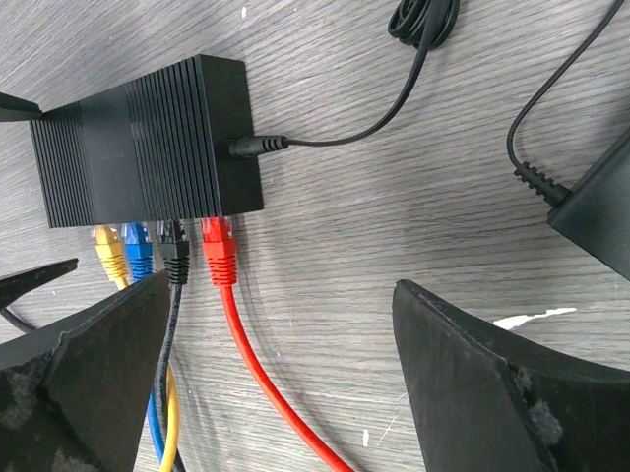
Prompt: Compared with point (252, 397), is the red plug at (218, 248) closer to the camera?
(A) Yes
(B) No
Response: A

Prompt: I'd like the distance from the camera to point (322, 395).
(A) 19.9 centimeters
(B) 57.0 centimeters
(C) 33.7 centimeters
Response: A

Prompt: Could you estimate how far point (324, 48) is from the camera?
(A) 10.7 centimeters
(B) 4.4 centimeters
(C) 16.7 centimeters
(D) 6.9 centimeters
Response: C

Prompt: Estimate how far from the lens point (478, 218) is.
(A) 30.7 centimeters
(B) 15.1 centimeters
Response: B

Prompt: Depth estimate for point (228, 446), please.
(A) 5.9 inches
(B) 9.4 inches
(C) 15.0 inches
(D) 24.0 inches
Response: B

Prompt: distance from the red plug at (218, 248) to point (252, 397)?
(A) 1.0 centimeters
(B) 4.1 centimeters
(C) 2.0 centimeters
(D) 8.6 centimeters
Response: D

